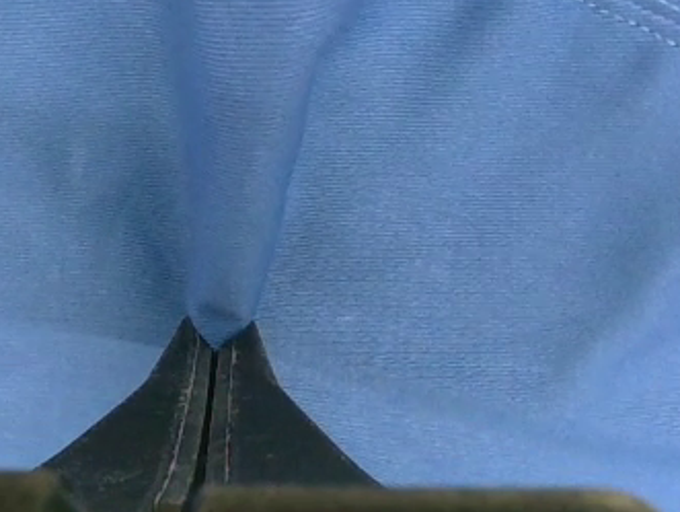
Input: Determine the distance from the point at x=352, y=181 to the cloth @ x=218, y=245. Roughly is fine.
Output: 25 millimeters
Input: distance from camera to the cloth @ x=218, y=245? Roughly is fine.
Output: 135 millimeters
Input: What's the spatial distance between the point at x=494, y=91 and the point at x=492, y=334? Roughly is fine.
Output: 45 millimeters
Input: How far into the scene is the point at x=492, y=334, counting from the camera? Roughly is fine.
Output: 148 millimeters
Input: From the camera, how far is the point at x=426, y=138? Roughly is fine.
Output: 130 millimeters
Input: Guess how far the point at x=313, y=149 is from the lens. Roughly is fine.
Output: 130 millimeters
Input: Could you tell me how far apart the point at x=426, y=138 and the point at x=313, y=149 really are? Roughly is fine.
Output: 18 millimeters
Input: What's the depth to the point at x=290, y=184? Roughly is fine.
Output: 133 millimeters
